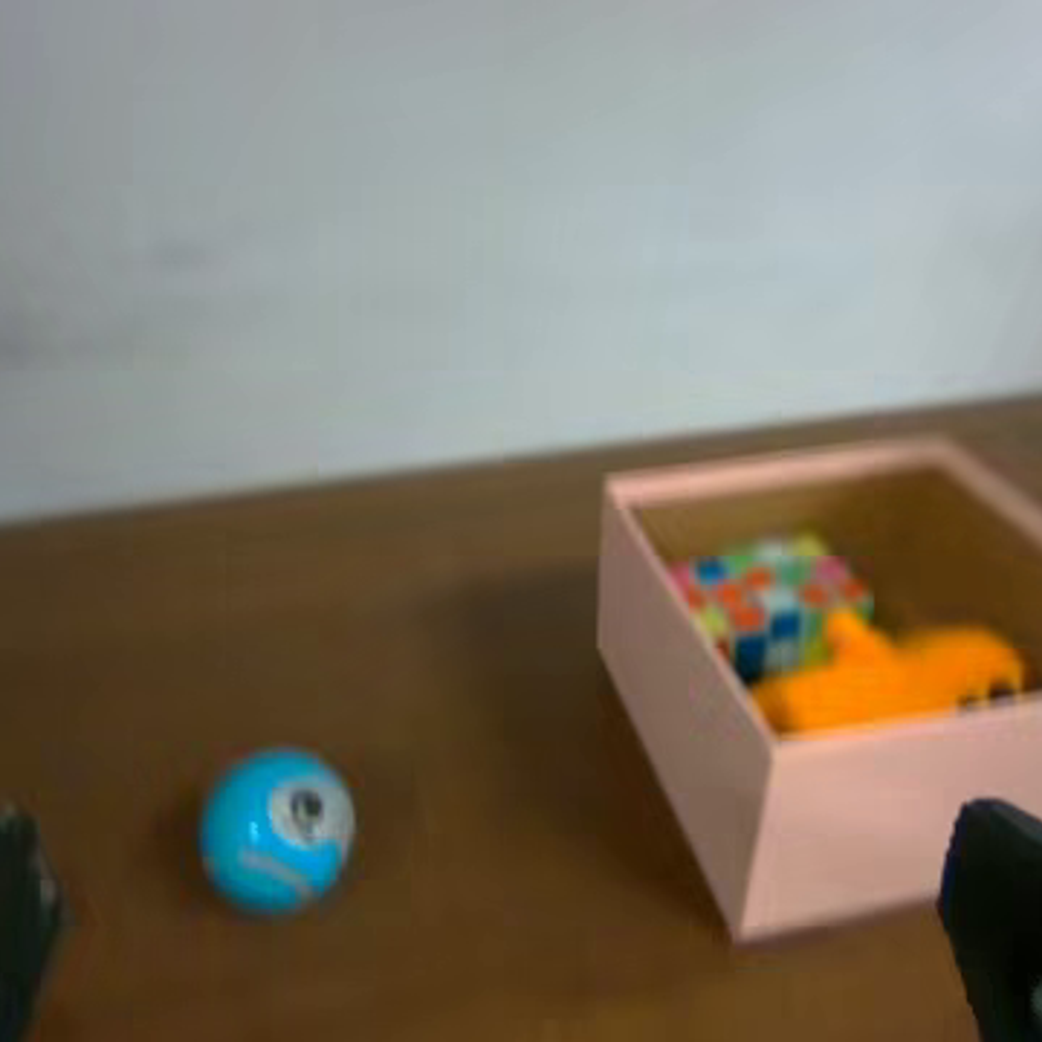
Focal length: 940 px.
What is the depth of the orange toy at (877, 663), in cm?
40.1
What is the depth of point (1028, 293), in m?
0.72
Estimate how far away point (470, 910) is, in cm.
37.0
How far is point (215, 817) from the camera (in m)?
0.35
